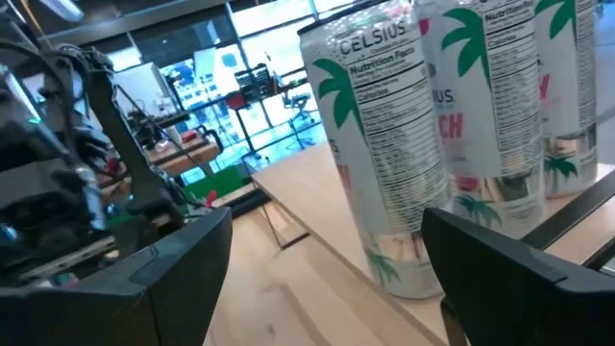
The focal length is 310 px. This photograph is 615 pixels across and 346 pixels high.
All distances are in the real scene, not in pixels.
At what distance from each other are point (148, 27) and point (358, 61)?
470.8 centimetres

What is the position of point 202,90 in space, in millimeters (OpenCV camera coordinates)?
(-1351, -1072, 4089)

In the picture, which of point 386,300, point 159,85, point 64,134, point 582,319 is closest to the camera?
point 582,319

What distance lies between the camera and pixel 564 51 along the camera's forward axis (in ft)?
0.582

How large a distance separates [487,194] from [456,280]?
0.383 ft

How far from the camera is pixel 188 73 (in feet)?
13.212

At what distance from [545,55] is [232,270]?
0.504 m

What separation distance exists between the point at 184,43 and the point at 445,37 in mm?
4581

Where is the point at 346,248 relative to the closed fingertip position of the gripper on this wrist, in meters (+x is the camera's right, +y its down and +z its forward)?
(0.021, 0.041, 0.139)

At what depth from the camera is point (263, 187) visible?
1.409ft

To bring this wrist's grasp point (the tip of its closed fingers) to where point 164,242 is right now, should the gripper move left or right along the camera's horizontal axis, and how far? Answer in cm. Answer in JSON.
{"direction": "left", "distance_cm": 4.6}

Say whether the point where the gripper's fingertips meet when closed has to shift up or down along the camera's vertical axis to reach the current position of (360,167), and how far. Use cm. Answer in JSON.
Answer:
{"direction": "up", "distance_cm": 2.1}

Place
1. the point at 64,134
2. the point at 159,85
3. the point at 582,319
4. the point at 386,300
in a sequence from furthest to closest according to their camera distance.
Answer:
1. the point at 159,85
2. the point at 64,134
3. the point at 386,300
4. the point at 582,319

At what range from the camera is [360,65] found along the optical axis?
0.131 meters

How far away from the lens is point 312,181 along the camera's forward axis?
391 millimetres

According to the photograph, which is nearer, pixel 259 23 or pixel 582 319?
pixel 582 319

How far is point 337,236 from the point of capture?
0.873ft

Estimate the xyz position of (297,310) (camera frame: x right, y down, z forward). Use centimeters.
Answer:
(-1.1, 17.8, 40.4)

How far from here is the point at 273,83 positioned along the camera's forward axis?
4.209 m

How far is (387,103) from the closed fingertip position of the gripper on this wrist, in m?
0.061

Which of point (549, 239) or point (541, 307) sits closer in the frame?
point (541, 307)

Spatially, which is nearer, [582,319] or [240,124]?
[582,319]

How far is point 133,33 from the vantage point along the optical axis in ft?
12.961

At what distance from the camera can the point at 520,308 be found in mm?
66

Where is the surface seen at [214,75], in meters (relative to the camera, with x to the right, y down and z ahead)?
(-1.191, -1.276, 4.098)

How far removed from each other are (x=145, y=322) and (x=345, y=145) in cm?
11.3

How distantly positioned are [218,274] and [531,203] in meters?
0.183
